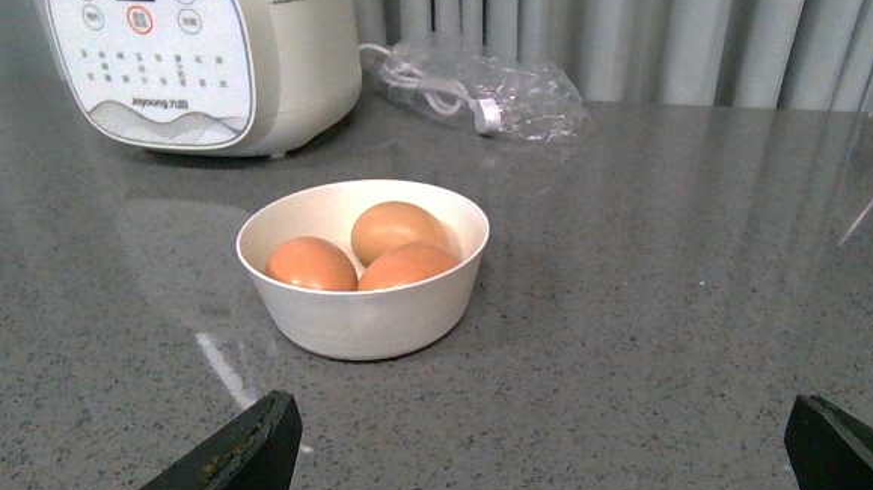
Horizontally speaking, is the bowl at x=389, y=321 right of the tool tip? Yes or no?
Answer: no
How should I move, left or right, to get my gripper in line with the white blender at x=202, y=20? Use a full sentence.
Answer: The lateral correction needed for the white blender at x=202, y=20 is to the left.
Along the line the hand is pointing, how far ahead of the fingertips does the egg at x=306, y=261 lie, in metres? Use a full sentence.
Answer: Looking down the gripper's axis, the fingertips are behind the egg at x=306, y=261 by 0.158 metres.
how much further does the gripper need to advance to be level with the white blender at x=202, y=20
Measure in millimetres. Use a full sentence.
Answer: The approach-axis offset between the TCP and the white blender at x=202, y=20 is 363 millimetres.
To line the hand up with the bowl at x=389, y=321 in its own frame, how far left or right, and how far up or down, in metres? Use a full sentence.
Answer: The alignment correction needed for the bowl at x=389, y=321 in the end effector's frame is 0.048 metres to the left and 0.075 metres down.
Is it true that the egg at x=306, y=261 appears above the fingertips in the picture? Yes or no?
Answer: Yes.
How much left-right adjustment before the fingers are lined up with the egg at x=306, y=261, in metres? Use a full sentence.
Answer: To be in line with the egg at x=306, y=261, the fingertips should slide 0.087 metres to the left.
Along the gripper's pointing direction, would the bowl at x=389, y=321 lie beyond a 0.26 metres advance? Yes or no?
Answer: no
